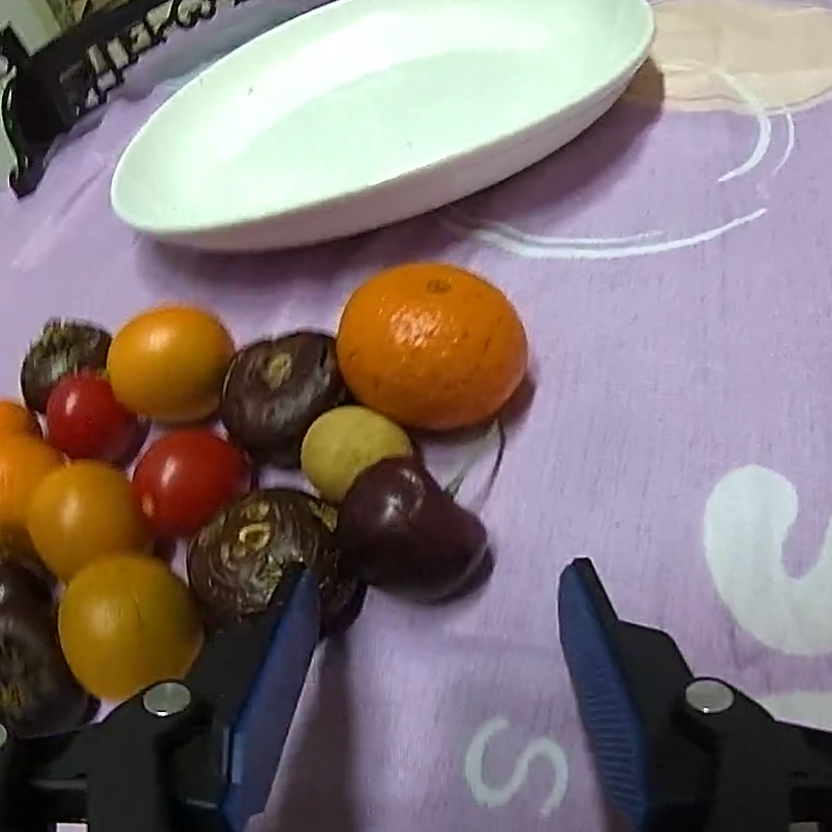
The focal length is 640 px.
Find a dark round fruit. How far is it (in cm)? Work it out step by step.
Position in the image: (283, 381)
Edges: (241, 445), (323, 332)
Size in pixels = √((323 − 241)² + (445 − 332)²) = 140 px
Actual size ≈ 3.8 cm
Depth = focal length × actual size ÷ size in pixels = 640 × 3.8 ÷ 140 = 17.4 cm
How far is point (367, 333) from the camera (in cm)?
15.0
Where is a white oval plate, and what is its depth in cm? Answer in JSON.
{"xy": [404, 97], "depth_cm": 28.1}
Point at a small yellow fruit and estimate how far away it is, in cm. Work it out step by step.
Position in the image: (352, 437)
Edges: (305, 475), (390, 420)
Size in pixels = √((390 − 305)² + (475 − 420)²) = 101 px
Actual size ≈ 2.4 cm
Depth = focal length × actual size ÷ size in pixels = 640 × 2.4 ÷ 101 = 15.2 cm
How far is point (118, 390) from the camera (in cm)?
17.7
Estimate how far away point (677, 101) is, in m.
0.226
